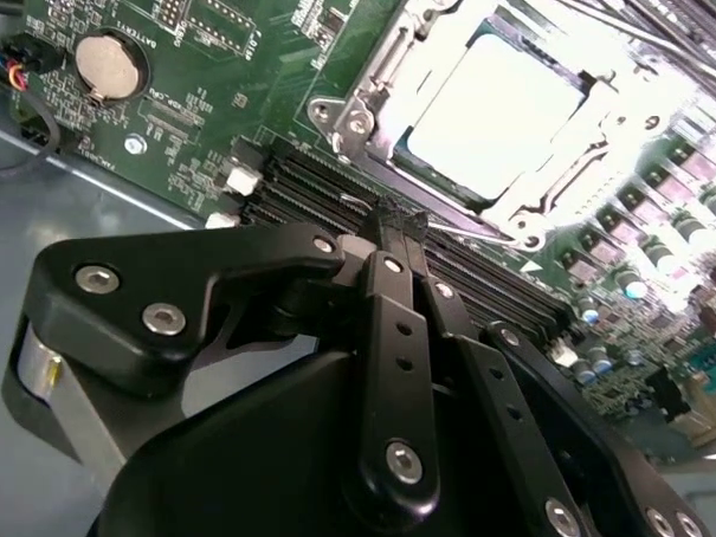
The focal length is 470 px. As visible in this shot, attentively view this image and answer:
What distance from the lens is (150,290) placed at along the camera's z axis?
0.07m

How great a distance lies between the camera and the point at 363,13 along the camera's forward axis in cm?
14.0

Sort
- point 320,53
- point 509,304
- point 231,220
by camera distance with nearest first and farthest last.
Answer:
point 320,53
point 231,220
point 509,304

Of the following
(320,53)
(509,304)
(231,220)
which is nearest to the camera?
(320,53)

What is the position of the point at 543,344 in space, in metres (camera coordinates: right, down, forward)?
(0.079, 0.032, 0.199)

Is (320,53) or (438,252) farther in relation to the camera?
(438,252)

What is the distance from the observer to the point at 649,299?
19.6cm

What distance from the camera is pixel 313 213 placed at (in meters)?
0.18

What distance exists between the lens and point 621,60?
142mm

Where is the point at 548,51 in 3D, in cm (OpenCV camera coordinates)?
(5.7, -6.5, 14.0)

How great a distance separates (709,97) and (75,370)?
0.19 metres

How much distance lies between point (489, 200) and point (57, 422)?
0.468 ft

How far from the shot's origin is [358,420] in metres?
0.07

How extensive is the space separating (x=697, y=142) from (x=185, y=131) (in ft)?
0.58

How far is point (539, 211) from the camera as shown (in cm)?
17.1

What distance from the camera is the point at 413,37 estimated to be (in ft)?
0.45

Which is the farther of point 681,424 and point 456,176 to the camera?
point 681,424

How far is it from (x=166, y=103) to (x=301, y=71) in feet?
0.16

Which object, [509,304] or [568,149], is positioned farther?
[509,304]

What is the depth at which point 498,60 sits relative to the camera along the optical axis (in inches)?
5.43

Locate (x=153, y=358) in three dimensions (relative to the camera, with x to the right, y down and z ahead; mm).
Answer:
(-29, 13, 66)

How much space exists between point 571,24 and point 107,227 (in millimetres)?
163

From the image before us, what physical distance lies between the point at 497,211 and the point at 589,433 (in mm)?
92
